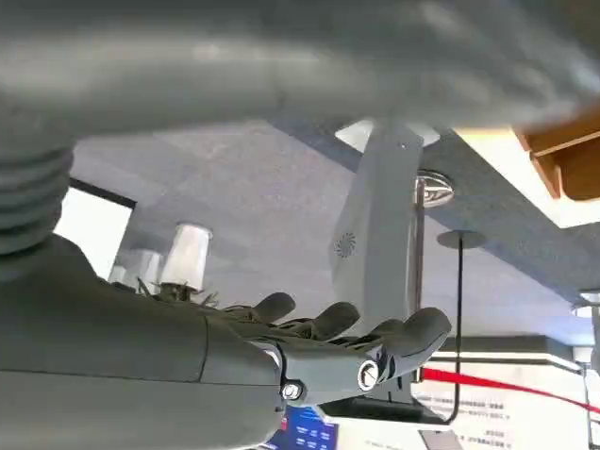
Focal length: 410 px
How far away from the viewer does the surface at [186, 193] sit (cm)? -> Roughly 247.7 cm.
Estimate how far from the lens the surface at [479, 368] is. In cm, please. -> Roughly 516.3 cm.
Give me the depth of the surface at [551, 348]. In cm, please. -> Roughly 480.3 cm.
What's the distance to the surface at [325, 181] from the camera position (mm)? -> Roughly 2057 mm.
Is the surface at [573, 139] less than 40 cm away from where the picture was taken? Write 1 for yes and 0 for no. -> 1
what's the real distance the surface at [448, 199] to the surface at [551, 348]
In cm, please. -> Roughly 400.0 cm.
